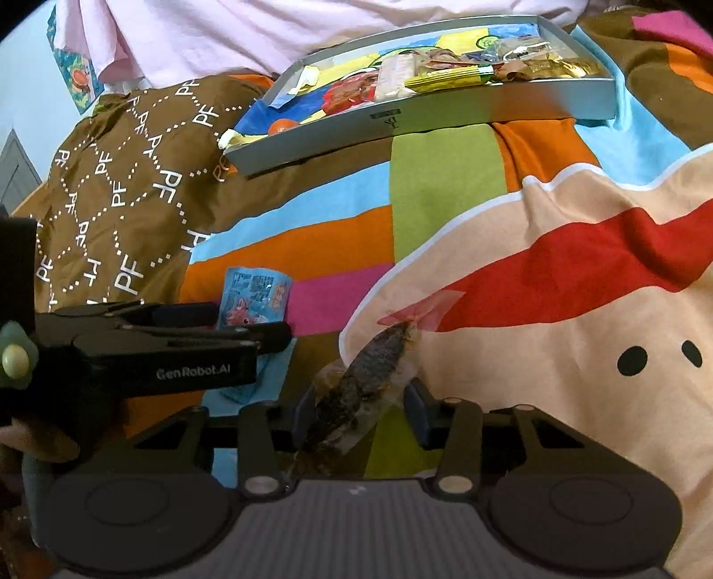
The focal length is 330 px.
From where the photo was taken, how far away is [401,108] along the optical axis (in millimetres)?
208

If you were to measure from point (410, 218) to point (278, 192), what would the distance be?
0.459ft

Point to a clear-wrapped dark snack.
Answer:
(375, 370)

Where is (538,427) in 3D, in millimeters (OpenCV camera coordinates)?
(50, 33, 78)

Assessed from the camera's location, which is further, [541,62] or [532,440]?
[541,62]

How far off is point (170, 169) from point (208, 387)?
25.5 centimetres

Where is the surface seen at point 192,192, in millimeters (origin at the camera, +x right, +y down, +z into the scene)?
(-169, -119, 289)

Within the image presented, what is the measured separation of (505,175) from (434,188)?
48 millimetres

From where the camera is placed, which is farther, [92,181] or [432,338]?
[92,181]

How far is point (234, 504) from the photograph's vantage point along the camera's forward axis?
49mm

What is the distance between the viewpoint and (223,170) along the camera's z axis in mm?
327

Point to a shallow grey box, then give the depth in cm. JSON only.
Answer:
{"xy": [490, 110], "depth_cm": 19.3}

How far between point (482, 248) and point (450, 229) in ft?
0.07

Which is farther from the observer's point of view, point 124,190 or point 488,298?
point 124,190

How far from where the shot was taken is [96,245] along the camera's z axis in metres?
0.28

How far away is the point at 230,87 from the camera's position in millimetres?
319

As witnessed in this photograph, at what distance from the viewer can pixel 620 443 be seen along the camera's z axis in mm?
85

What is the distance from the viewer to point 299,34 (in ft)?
1.11

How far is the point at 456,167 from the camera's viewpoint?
0.651 ft
